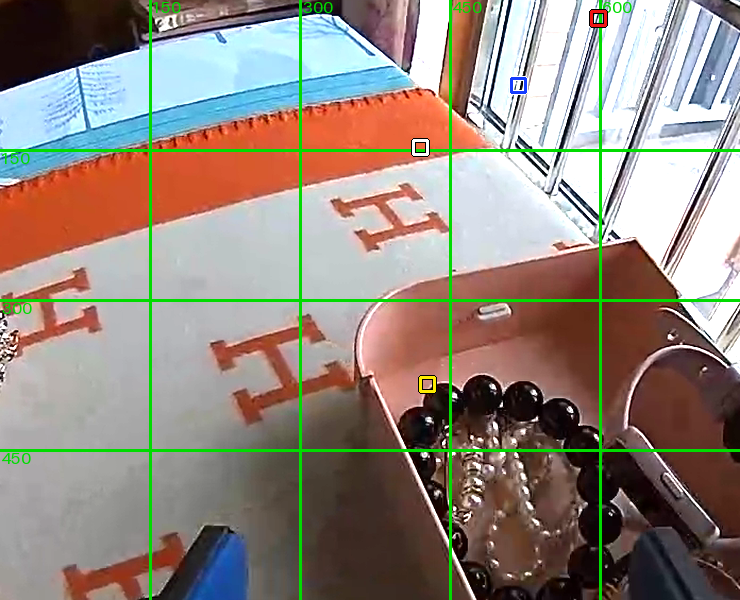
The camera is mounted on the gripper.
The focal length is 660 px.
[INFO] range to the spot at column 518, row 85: 92.0 cm
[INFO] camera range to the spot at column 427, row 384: 25.2 cm
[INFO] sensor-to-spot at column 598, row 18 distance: 72.0 cm
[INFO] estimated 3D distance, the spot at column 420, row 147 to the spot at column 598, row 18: 49.5 cm
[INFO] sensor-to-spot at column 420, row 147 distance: 37.9 cm
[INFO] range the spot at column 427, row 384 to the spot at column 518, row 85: 78.1 cm
